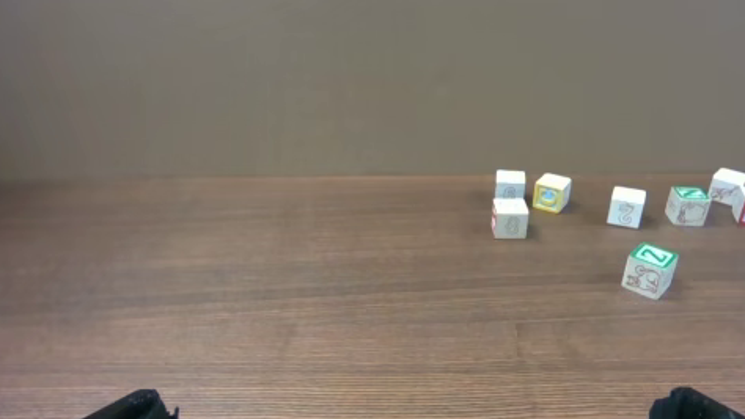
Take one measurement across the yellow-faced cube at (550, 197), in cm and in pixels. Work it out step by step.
Actual size: about 3.9 cm
Edge pixels: (548, 211), (555, 174)
Size in pixels = sqrt((555 - 548)^2 + (211 - 174)^2) = 38 px
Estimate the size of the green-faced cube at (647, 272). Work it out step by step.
Actual size: about 4.0 cm
Edge pixels: (640, 294), (657, 247)
Size in pixels = sqrt((657 - 640)^2 + (294 - 247)^2) = 50 px
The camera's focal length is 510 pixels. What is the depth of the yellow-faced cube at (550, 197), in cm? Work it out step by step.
Depth = focal length * actual size / size in pixels = 510 * 3.9 / 38 = 52.3 cm
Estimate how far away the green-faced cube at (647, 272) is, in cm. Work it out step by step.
Depth = focal length * actual size / size in pixels = 510 * 4.0 / 50 = 40.8 cm
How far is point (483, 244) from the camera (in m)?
0.472
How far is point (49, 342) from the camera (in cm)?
35.7
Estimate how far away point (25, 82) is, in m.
0.550
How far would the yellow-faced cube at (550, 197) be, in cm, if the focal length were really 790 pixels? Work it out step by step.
Depth = focal length * actual size / size in pixels = 790 * 3.9 / 38 = 81.1 cm
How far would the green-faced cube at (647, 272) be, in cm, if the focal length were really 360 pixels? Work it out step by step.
Depth = focal length * actual size / size in pixels = 360 * 4.0 / 50 = 28.8 cm
